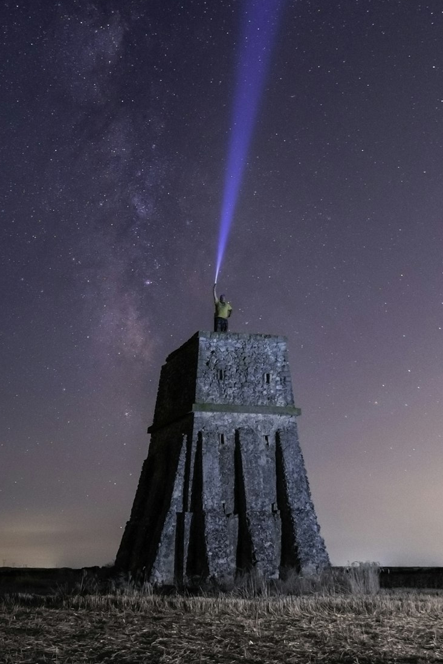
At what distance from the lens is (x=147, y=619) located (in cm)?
1251

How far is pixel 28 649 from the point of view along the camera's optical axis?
31.2 feet

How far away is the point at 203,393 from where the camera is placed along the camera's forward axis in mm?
22805

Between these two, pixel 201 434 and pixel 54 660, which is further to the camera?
pixel 201 434

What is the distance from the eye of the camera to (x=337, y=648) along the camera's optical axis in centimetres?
929

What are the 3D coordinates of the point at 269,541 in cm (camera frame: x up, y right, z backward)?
(-634, 147, -2114)

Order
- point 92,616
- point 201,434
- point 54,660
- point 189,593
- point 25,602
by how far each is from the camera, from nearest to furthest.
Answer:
point 54,660 < point 92,616 < point 25,602 < point 189,593 < point 201,434

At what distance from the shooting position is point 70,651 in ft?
30.5

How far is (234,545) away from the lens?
69.4ft

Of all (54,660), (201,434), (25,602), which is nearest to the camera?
(54,660)

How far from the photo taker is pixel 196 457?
2213 cm

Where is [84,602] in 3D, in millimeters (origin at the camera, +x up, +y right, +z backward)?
(-5782, -2927, -15052)

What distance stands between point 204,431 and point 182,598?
21.8ft

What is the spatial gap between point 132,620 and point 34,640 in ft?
8.03

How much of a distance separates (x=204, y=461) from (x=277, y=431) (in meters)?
2.72

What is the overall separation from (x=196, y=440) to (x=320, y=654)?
13457 mm

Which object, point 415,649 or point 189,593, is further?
point 189,593

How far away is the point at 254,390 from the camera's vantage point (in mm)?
23187

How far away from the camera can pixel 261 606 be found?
1412cm

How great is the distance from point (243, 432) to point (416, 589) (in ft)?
22.4

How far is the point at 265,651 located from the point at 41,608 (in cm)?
677

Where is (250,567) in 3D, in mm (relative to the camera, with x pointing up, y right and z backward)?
(-6894, 854, -20492)

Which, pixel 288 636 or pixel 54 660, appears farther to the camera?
pixel 288 636
